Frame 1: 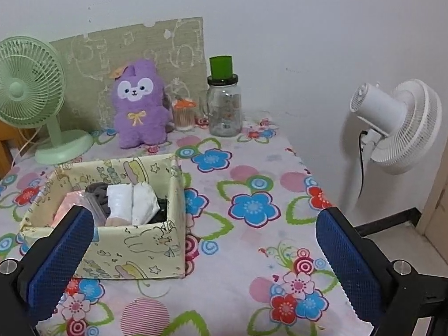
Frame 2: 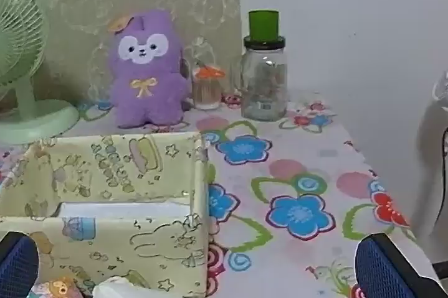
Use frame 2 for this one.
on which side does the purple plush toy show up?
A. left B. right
A
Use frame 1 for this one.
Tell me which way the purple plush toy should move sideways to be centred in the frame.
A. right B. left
A
